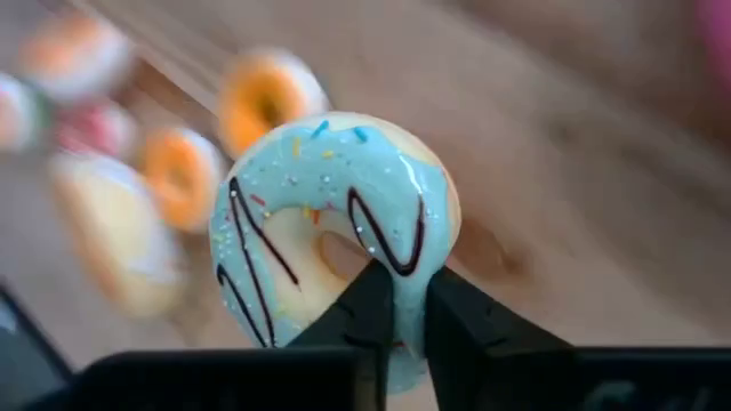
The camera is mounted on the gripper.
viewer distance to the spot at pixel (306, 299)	11.0 centimeters.
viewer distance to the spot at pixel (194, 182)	17.2 centimeters.
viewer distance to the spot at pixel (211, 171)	17.1 centimeters.
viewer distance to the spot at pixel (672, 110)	10.8 centimeters.
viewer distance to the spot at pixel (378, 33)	14.3 centimeters.
